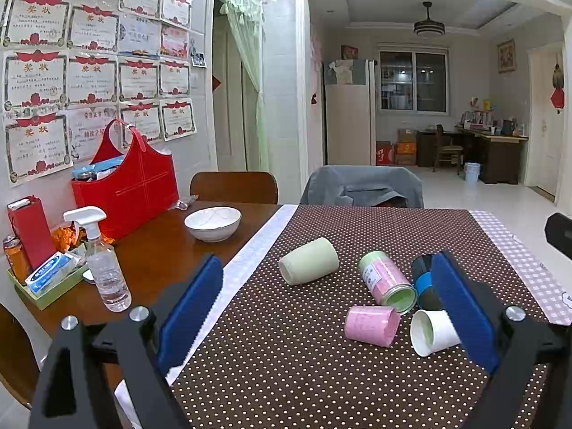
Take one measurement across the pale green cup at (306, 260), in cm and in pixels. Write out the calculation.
True size ≈ 7.4 cm
Edge pixels: (301, 246), (315, 280)
Apparent size = √((315 − 301)² + (280 − 246)²) = 37 px
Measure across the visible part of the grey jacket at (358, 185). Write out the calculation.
True size ≈ 50.6 cm
Edge pixels: (305, 185), (422, 187)
Apparent size = √((422 − 305)² + (187 − 185)²) = 117 px
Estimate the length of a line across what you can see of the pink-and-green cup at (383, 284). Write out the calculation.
True size ≈ 6.6 cm
Edge pixels: (371, 295), (401, 271)
Apparent size = √((401 − 371)² + (295 − 271)²) = 38 px
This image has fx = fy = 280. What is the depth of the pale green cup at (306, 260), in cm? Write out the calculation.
Distance = focal length × true size / apparent size = 280 × 7.4 / 37 = 56.0 cm
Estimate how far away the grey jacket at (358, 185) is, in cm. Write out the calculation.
Distance = focal length × true size / apparent size = 280 × 50.6 / 117 = 121.1 cm
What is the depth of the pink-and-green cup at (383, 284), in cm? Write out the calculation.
Distance = focal length × true size / apparent size = 280 × 6.6 / 38 = 48.6 cm
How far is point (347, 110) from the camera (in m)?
4.004
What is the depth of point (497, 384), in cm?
4.3
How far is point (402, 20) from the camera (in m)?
4.200
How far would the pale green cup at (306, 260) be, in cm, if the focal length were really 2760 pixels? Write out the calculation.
Distance = focal length × true size / apparent size = 2760 × 7.4 / 37 = 552.0 cm
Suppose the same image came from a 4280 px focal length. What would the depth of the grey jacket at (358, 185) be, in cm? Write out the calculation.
Distance = focal length × true size / apparent size = 4280 × 50.6 / 117 = 1851.0 cm
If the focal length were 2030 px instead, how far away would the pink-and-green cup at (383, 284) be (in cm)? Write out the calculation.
Distance = focal length × true size / apparent size = 2030 × 6.6 / 38 = 352.6 cm
